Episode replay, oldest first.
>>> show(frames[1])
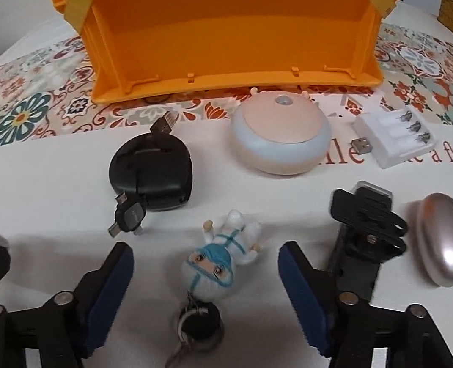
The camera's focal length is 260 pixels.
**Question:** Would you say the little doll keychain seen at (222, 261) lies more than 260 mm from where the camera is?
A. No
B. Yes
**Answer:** A

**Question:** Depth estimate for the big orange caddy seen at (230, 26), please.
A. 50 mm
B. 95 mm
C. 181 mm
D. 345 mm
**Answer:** C

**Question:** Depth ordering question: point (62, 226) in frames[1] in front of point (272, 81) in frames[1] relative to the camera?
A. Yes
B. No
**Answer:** A

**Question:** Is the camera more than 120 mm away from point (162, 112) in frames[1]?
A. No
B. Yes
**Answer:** B

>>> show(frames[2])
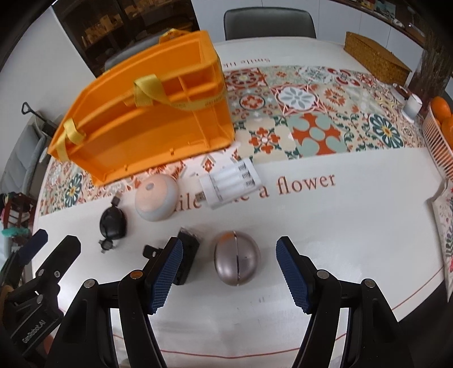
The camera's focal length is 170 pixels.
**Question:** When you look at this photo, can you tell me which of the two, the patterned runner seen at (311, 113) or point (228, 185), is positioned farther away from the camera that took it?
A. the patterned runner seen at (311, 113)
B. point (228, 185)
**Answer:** A

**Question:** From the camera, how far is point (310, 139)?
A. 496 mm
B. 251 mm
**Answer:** B

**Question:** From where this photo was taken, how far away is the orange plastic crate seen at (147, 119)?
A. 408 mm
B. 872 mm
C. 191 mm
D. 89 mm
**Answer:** C

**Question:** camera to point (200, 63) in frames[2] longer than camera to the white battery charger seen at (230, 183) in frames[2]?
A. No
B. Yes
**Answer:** A

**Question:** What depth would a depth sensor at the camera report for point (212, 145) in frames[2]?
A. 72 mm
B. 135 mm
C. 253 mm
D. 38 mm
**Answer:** C

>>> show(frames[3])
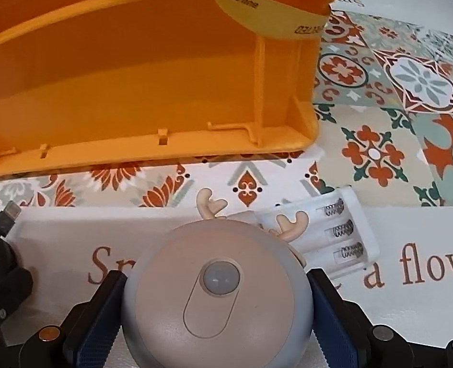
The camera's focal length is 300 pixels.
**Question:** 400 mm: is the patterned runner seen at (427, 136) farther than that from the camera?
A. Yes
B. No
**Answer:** B

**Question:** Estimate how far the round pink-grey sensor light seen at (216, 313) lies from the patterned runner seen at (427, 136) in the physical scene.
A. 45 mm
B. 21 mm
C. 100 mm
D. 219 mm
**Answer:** D

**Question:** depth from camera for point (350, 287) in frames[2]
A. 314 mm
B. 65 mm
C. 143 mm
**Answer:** B

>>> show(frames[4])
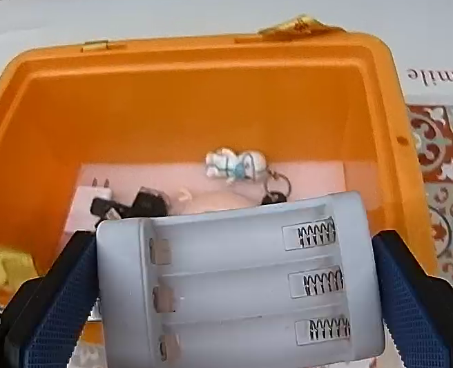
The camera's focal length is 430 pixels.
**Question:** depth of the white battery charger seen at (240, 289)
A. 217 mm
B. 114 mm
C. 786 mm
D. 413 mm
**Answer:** B

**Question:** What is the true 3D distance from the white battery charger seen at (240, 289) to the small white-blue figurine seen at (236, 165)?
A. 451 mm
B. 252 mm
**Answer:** B

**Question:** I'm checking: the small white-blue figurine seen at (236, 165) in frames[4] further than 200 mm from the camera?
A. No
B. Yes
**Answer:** B

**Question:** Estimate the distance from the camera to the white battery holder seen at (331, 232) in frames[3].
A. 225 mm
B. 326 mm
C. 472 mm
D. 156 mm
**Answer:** D

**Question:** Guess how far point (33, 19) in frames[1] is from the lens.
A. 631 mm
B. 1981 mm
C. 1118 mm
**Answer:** C

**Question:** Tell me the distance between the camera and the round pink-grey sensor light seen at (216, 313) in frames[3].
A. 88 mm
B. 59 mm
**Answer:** A

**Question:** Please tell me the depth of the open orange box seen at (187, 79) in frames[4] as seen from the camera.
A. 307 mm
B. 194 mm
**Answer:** A

